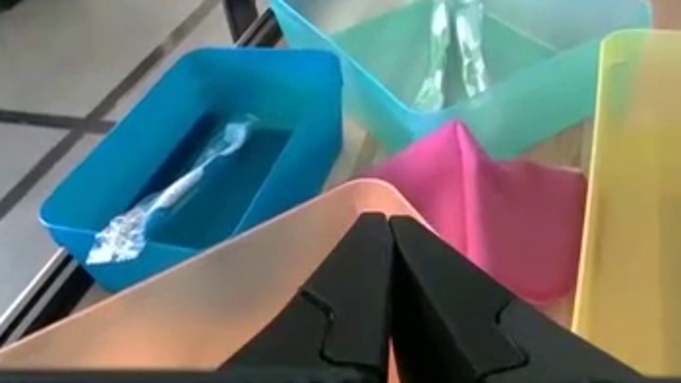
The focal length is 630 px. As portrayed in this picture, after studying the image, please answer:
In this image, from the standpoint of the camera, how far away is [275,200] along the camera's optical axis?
39.6cm

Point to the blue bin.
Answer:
[198, 149]

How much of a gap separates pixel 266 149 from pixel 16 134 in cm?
203.9

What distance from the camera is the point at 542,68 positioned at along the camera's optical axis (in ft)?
1.407

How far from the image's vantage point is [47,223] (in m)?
0.373

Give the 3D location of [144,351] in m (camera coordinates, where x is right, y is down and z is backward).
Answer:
(-0.107, 0.086, -0.346)

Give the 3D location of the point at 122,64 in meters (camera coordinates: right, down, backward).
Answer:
(-0.871, -0.508, -2.462)

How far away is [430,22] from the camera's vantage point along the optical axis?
645 millimetres

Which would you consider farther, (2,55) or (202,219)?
(2,55)

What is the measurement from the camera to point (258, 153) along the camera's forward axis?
19.18 inches

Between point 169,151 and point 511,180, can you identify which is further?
point 169,151

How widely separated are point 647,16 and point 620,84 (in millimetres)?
64

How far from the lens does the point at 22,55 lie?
2718 mm

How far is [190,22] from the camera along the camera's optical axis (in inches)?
104.47

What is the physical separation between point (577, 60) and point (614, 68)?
2.5cm

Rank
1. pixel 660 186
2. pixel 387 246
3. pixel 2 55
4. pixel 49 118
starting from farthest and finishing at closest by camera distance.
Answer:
pixel 2 55
pixel 49 118
pixel 660 186
pixel 387 246

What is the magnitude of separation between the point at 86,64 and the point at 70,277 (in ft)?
7.717

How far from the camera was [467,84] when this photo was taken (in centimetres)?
53.6
